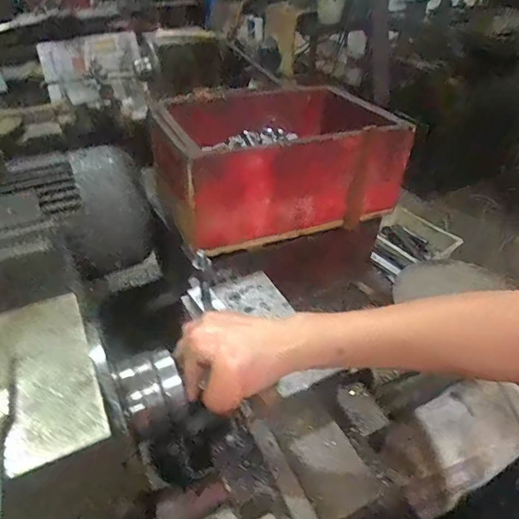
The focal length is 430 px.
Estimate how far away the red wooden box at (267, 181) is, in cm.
72.6
